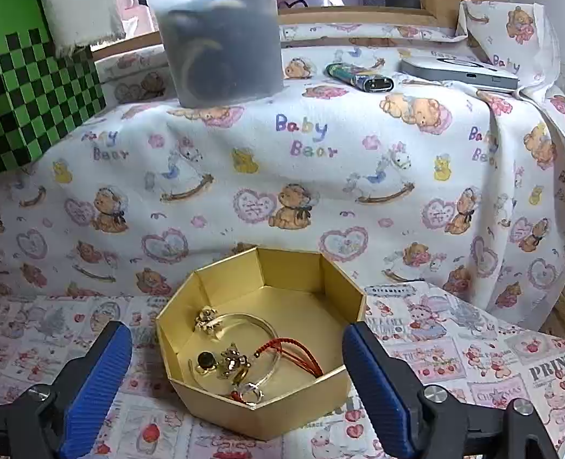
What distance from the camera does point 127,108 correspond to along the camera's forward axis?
23.0cm

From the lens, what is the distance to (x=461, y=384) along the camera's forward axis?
175 millimetres

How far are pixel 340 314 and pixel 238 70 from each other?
17.5cm

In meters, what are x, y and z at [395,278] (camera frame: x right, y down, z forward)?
(0.094, 0.040, 0.263)

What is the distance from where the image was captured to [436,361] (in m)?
0.192

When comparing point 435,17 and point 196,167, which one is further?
point 435,17

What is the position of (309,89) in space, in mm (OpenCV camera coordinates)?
(20, -94, 211)

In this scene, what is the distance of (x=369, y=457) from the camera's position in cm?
13.9

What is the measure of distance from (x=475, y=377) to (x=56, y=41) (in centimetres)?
37.9

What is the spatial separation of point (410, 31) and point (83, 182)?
310mm

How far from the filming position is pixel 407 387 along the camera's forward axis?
0.250 feet

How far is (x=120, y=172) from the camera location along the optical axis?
0.669 feet

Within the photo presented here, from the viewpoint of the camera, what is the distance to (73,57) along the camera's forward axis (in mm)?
214

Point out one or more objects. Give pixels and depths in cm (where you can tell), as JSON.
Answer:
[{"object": "thin gold bangle", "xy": [275, 331]}, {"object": "gold charm", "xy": [232, 362], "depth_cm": 19.3}, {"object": "red cord", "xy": [300, 354]}]

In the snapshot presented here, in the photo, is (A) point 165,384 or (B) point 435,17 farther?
(B) point 435,17

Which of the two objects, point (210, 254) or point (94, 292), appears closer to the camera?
point (210, 254)

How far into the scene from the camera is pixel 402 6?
0.316m

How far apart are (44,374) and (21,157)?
0.163 metres
